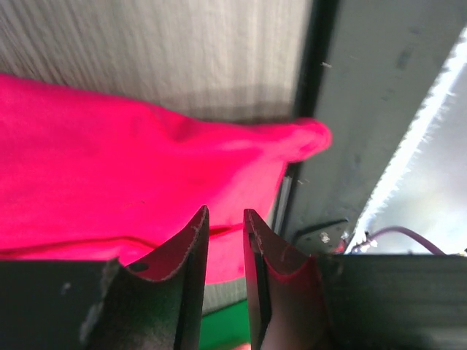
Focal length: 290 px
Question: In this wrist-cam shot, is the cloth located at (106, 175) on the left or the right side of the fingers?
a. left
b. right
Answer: a.

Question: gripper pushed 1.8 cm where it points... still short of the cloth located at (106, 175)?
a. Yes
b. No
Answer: a.

